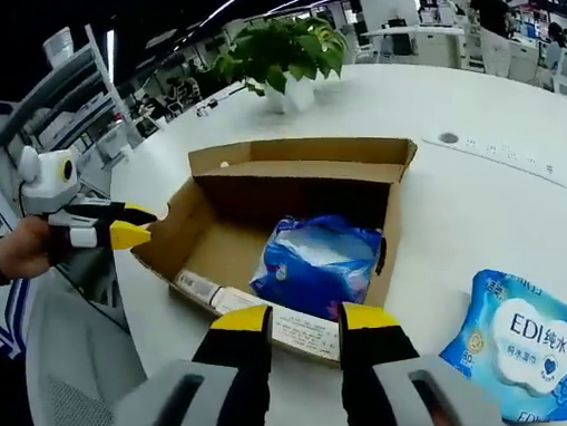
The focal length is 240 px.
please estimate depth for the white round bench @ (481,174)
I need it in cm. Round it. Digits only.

25

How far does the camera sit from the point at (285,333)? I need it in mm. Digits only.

154

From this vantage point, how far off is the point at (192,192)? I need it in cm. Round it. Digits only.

34

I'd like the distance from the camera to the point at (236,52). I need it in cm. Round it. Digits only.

50

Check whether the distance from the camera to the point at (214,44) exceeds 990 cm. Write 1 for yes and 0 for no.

0

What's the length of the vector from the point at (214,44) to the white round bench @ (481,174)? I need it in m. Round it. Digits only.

6.61

